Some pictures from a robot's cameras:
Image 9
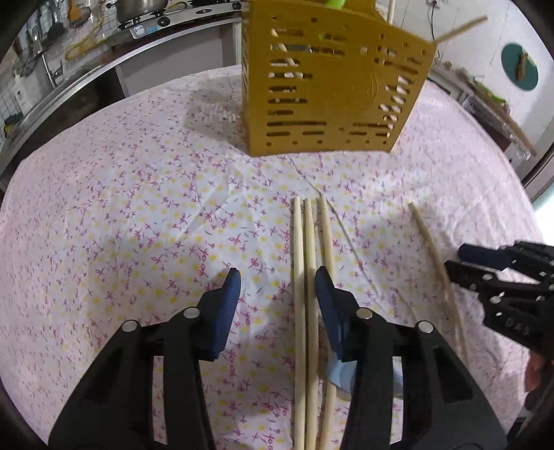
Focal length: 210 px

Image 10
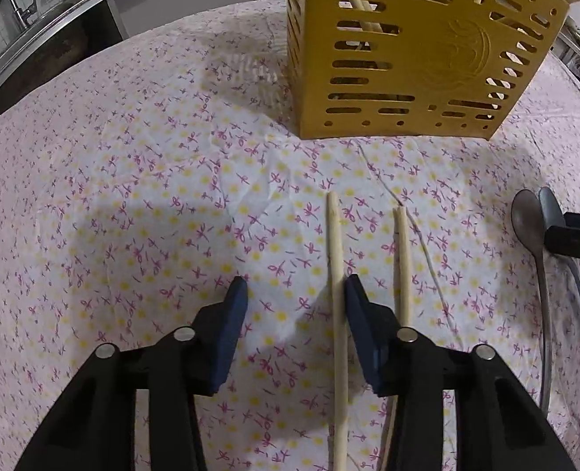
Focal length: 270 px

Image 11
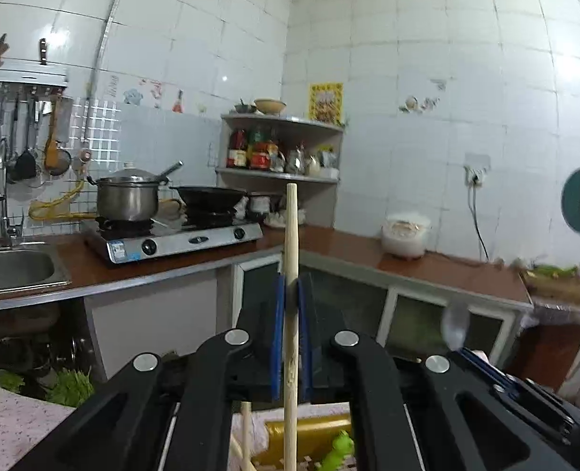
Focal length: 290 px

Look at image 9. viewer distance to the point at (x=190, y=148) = 17.6 centimeters
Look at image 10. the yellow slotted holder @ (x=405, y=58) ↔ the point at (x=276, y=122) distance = 8.5 centimeters
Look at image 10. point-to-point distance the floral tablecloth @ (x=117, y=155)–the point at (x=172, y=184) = 5.3 centimeters
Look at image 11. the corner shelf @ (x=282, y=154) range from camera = 172.6 centimeters
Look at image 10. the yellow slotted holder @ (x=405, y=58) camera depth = 10.1 centimeters
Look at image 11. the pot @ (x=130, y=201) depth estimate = 89.5 centimeters
